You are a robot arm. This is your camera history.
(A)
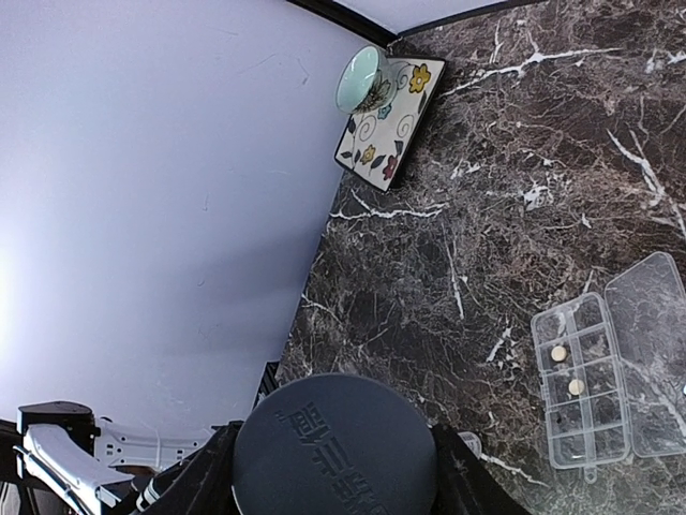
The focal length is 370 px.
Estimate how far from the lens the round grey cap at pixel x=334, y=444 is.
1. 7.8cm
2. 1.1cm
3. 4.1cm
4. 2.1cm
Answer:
1
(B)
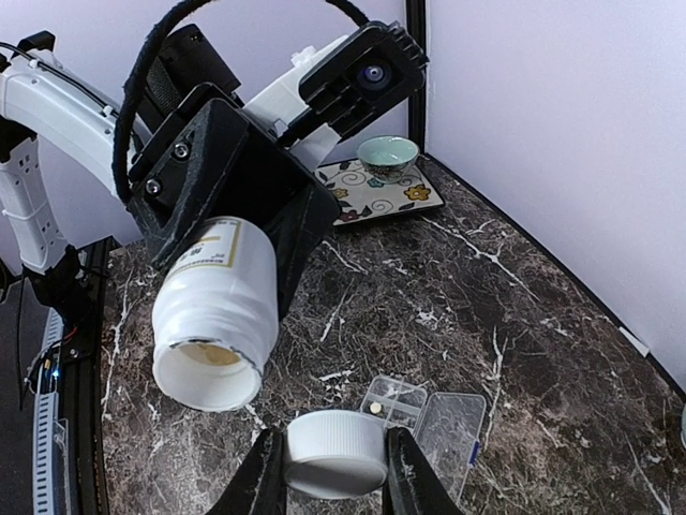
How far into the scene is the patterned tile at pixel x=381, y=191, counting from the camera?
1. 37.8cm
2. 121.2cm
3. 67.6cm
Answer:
3
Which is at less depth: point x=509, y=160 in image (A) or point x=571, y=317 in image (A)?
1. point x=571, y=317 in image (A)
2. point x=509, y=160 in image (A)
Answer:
1
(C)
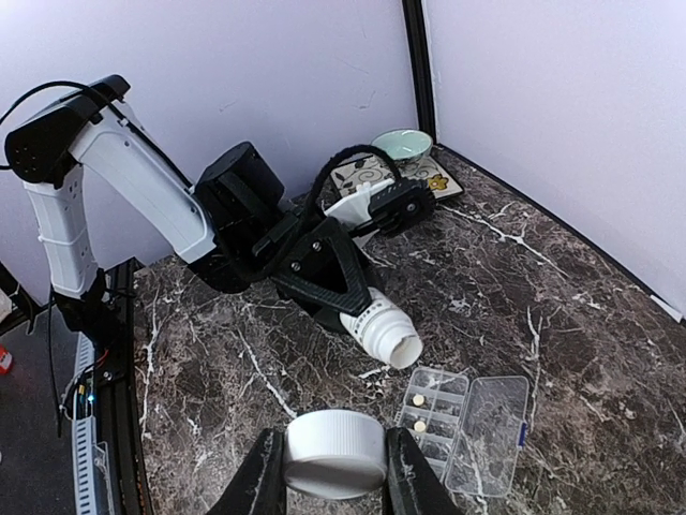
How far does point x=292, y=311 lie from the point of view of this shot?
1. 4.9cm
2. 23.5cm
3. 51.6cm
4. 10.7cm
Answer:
3
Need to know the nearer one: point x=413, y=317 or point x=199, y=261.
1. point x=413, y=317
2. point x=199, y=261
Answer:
2
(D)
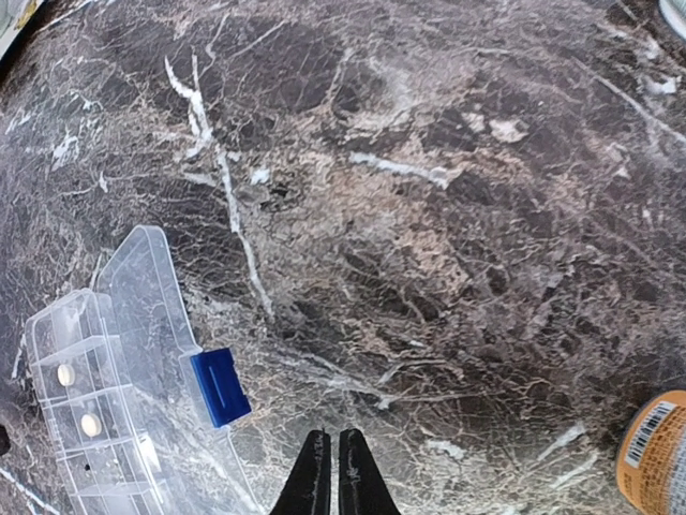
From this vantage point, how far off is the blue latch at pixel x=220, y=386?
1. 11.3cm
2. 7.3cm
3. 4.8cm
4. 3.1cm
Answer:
1
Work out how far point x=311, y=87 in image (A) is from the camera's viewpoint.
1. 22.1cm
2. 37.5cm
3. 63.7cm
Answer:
3
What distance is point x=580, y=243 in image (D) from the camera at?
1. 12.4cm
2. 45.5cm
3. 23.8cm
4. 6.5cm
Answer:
1
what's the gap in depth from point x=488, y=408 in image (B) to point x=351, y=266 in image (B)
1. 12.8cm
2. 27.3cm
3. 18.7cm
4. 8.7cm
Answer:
3
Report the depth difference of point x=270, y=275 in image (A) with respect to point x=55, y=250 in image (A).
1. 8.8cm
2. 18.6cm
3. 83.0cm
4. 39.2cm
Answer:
2
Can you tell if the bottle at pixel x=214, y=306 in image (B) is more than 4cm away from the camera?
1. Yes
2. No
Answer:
1
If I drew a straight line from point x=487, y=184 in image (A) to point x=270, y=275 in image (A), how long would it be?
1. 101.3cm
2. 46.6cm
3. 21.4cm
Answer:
2
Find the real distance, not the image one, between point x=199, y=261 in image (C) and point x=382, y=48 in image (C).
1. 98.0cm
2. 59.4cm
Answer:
2
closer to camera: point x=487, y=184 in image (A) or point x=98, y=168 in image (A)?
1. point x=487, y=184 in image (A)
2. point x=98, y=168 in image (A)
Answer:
1
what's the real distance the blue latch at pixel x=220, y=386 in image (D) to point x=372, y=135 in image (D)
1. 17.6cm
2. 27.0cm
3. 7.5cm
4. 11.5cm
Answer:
4
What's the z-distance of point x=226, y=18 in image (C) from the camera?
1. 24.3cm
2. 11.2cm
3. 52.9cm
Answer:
3
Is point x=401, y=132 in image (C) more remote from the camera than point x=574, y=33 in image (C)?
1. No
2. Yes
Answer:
2
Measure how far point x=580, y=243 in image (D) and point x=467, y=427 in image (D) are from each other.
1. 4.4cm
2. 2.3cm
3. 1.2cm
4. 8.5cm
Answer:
4
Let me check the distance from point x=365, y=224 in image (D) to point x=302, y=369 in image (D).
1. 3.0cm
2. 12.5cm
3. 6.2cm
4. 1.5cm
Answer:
3
